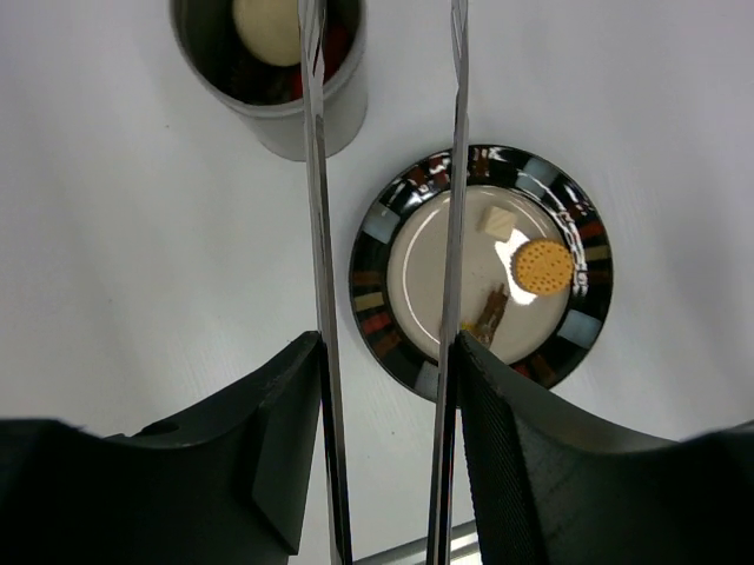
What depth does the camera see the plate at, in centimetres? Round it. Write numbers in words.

Forty centimetres

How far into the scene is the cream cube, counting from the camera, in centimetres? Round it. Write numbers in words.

Thirty-nine centimetres

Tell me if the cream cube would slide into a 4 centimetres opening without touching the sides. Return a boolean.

True

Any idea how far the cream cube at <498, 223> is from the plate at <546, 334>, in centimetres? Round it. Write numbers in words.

Eleven centimetres

